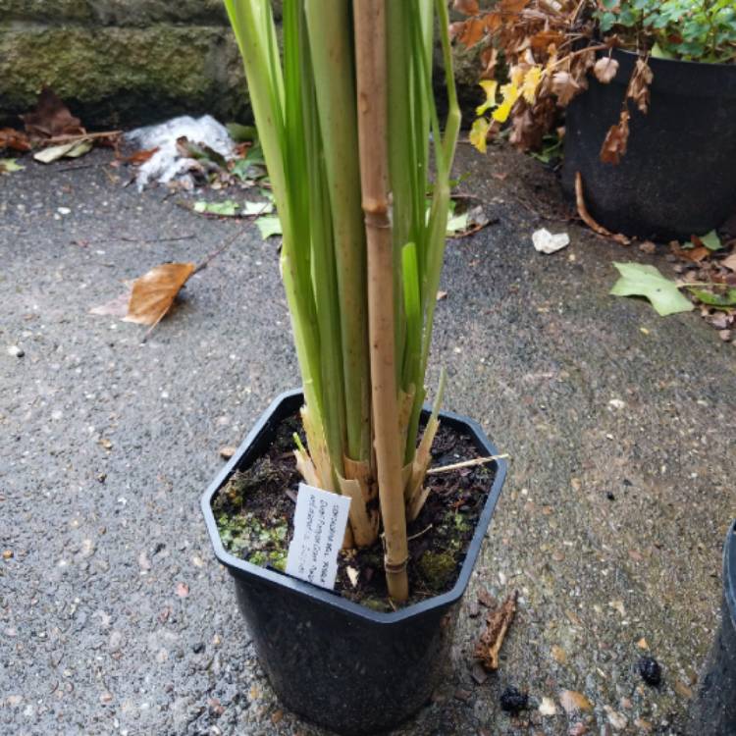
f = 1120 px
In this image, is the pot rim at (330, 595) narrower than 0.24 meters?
Yes.
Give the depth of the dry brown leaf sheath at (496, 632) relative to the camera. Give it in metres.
0.729 meters.
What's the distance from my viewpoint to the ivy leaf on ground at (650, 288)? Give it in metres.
1.055 meters.
